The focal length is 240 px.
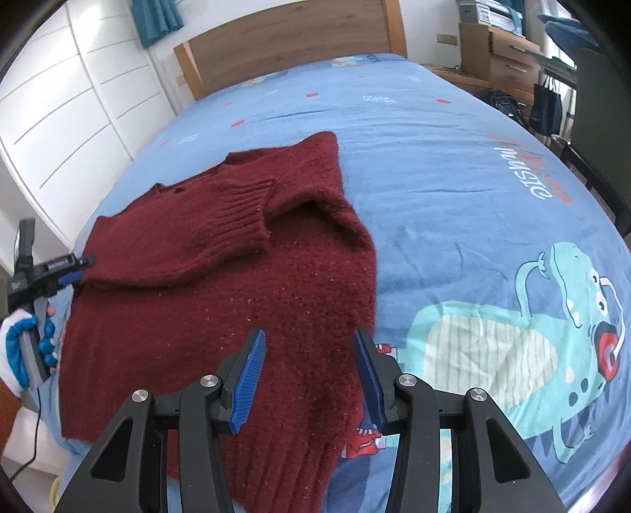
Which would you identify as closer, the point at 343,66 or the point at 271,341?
the point at 271,341

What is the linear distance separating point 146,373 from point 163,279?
102mm

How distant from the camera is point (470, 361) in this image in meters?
0.145

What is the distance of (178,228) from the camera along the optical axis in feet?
0.898

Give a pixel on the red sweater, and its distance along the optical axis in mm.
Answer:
(244, 276), 218 mm

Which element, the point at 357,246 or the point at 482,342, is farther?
the point at 357,246

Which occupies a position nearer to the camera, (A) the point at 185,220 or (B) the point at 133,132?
(A) the point at 185,220

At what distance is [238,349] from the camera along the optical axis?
175mm

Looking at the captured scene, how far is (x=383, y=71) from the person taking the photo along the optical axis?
0.759 metres

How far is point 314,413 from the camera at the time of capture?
0.144 metres

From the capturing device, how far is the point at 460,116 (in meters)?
0.381

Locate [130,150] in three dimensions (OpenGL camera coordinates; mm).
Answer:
(-1156, 763, -1100)

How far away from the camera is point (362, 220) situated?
243 mm

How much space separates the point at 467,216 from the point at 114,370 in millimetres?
426

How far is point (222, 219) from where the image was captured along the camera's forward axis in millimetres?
245

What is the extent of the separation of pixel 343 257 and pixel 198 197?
0.731 ft

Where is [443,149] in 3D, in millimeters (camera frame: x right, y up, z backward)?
(202, 185, -302)

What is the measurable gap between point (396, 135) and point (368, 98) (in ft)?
0.895
